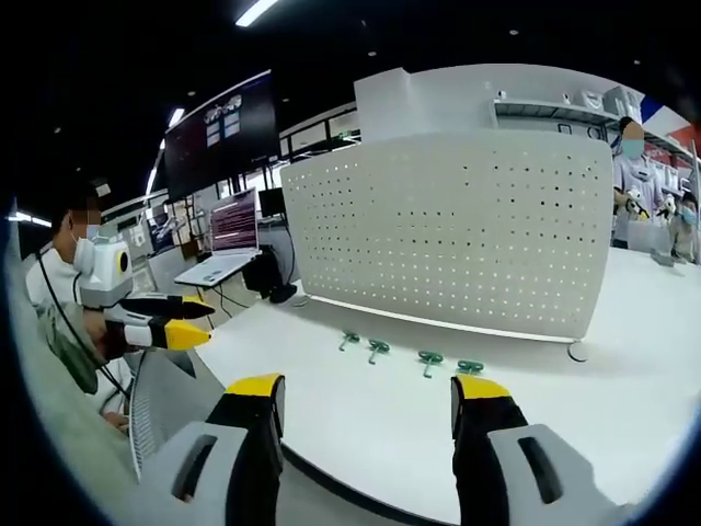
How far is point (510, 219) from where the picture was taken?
0.309 m

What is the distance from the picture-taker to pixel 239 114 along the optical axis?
564 millimetres

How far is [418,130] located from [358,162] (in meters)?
2.535

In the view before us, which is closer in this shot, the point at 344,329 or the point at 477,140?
the point at 477,140

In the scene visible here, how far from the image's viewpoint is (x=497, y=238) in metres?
0.332

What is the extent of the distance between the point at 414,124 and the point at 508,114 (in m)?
1.147

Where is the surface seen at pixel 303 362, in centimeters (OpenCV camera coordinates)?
(-11.4, 17.4, 40.1)

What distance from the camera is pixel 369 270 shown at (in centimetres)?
49.8

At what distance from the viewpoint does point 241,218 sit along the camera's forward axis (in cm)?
78.2

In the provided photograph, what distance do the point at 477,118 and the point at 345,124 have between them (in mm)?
2239

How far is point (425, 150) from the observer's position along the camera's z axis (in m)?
0.340

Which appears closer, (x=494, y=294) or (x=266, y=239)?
(x=494, y=294)

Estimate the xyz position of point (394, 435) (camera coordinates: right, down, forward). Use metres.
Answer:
(0.039, 0.214, 0.242)

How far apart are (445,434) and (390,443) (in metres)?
0.071

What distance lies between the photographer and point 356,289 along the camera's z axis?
54.0 cm

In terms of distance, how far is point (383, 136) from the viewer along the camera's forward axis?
2.559m

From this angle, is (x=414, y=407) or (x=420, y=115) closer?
(x=414, y=407)
